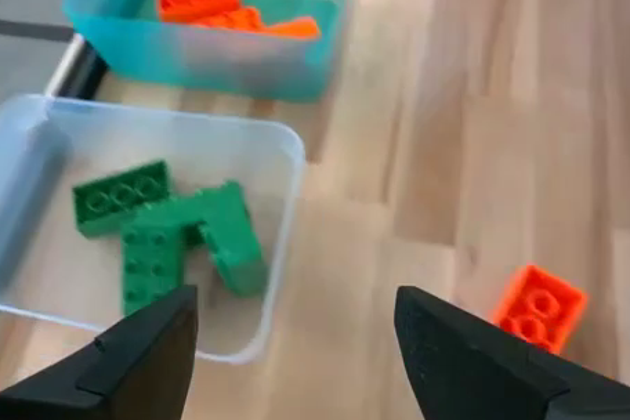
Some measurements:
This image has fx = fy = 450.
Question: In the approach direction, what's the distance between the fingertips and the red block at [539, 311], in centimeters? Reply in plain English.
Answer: Along the gripper's pointing direction, the red block at [539, 311] lies ahead of the fingertips by 11.0 centimeters.

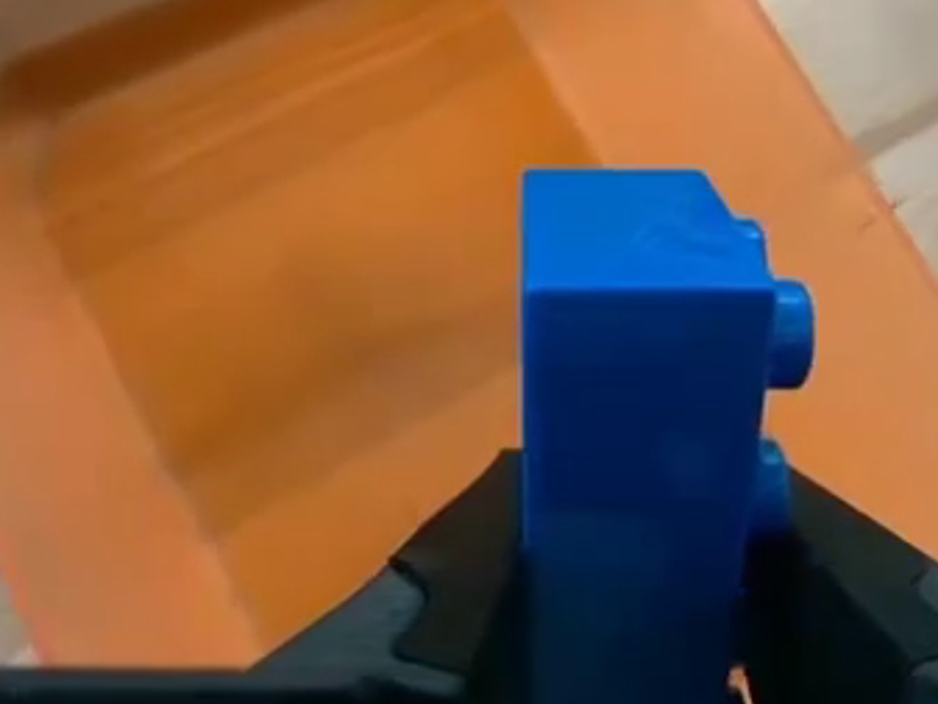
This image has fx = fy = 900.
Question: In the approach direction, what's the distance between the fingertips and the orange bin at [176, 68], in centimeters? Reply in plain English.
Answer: Along the gripper's pointing direction, the orange bin at [176, 68] lies ahead of the fingertips by 9.7 centimeters.

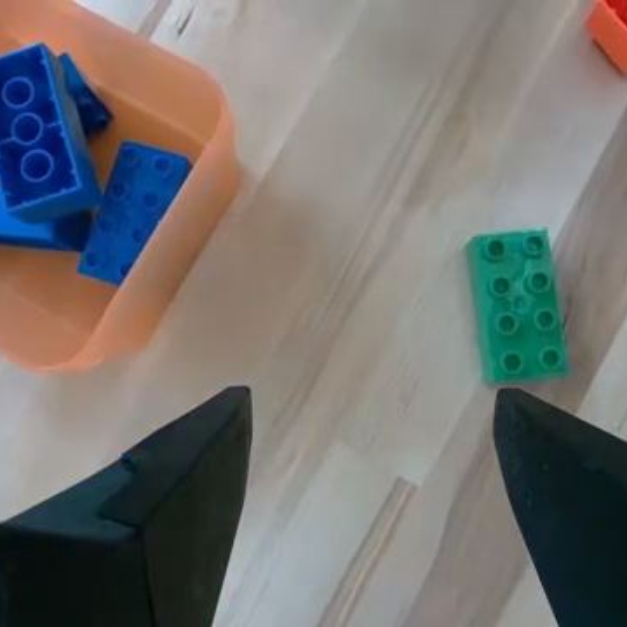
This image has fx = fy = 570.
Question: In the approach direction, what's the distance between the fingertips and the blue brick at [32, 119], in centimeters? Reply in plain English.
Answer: Along the gripper's pointing direction, the blue brick at [32, 119] lies ahead of the fingertips by 14.0 centimeters.

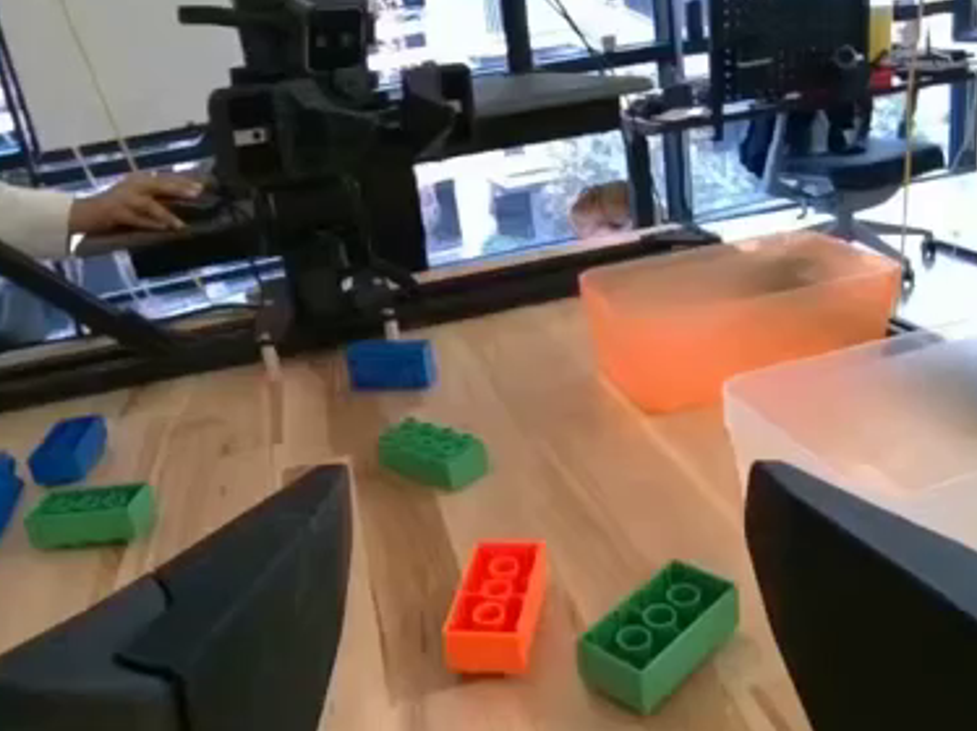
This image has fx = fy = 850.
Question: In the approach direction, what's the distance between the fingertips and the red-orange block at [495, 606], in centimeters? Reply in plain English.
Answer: Along the gripper's pointing direction, the red-orange block at [495, 606] lies ahead of the fingertips by 19.7 centimeters.

